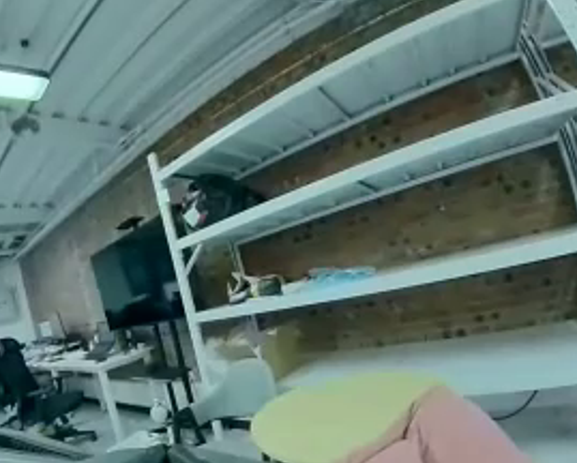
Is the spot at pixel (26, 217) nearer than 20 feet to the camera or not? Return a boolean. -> true
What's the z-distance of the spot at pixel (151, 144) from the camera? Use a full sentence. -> The camera is separated from the spot at pixel (151, 144) by 9.1 feet.
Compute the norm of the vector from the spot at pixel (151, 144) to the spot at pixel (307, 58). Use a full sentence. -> As the crow flies, the spot at pixel (151, 144) to the spot at pixel (307, 58) is 5.0 feet.
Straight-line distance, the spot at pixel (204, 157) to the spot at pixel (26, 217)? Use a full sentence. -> A string stretched from the spot at pixel (204, 157) to the spot at pixel (26, 217) would measure 11.8 feet.
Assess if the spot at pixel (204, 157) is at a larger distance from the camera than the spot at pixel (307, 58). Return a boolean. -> false
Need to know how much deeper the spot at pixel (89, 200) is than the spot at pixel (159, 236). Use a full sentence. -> The extra depth of the spot at pixel (89, 200) over the spot at pixel (159, 236) is 3.7 feet.
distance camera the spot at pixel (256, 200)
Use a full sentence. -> The spot at pixel (256, 200) is at a depth of 6.1 feet.
